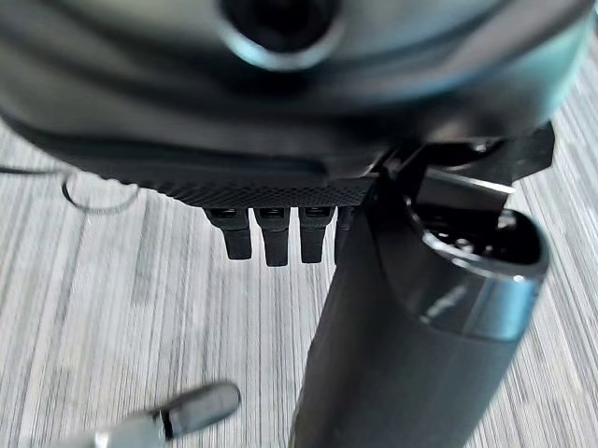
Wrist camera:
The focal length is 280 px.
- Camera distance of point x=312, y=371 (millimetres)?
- Estimated at 92mm.
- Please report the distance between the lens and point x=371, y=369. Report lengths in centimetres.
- It's 6.9cm away.
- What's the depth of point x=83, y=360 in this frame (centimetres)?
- That's 57.8cm.
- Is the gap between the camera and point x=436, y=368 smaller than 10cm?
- Yes.
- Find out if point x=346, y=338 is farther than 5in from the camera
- No.
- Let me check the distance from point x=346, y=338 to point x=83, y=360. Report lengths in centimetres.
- Straight line: 73.1cm.
